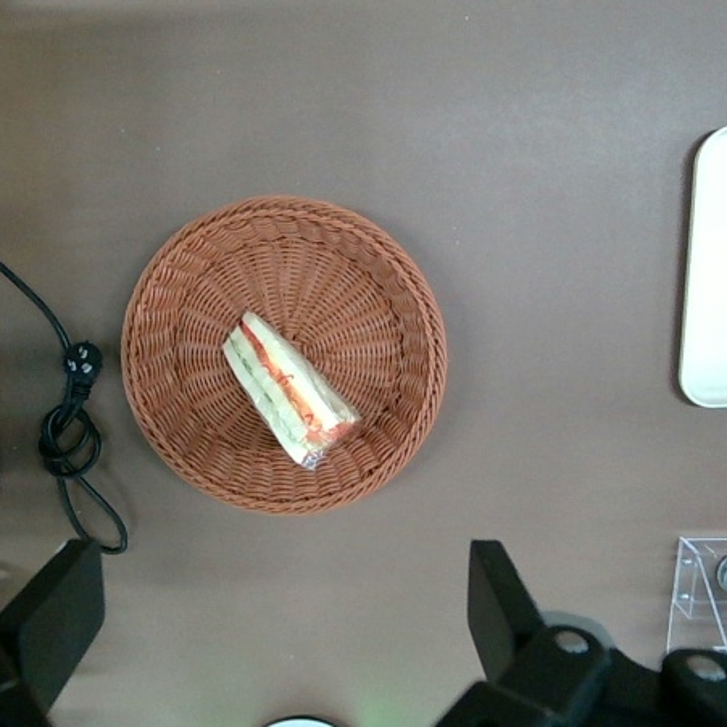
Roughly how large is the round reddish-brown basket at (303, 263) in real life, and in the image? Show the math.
True size: about 28.8 cm
Opposite edges: (123, 355), (445, 355)
Apparent size = 445 - 123 = 322 px
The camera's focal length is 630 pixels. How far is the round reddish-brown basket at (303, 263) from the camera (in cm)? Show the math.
Distance = focal length * true size / apparent size = 630 * 28.8 / 322 = 56.3 cm
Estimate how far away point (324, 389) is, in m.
0.541
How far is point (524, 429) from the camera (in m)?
0.629
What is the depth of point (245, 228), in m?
0.553
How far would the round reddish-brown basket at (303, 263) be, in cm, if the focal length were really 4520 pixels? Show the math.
Distance = focal length * true size / apparent size = 4520 * 28.8 / 322 = 404.3 cm
